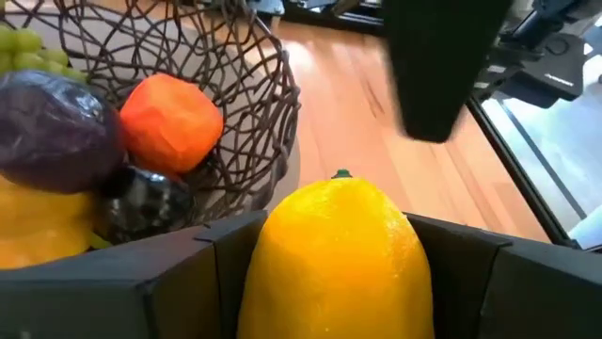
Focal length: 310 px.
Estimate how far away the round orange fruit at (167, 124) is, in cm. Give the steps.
Physical size: about 7.1 cm
Edge pixels: (136, 158), (200, 90)
Apparent size = sqrt((200 - 136)^2 + (158 - 90)^2) = 93 px
Depth = focal length * physical size / apparent size = 310 * 7.1 / 93 = 23.7 cm
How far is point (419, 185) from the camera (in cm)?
36.7
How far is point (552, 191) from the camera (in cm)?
177.1
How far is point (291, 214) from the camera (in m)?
0.09
